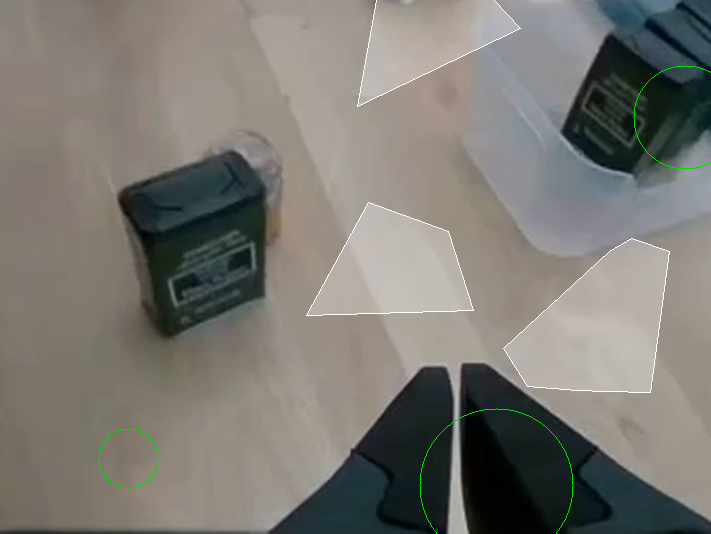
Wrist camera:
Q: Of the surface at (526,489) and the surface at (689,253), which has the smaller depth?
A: The surface at (526,489).
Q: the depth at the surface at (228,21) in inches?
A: 19.6 inches.
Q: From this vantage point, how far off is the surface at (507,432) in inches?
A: 3.0 inches.
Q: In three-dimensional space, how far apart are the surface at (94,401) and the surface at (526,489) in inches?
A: 11.3 inches.
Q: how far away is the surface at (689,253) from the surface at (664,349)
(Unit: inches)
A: 3.2 inches.
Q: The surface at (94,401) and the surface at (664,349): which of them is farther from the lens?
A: The surface at (664,349).
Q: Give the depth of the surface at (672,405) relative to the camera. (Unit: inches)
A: 13.7 inches.
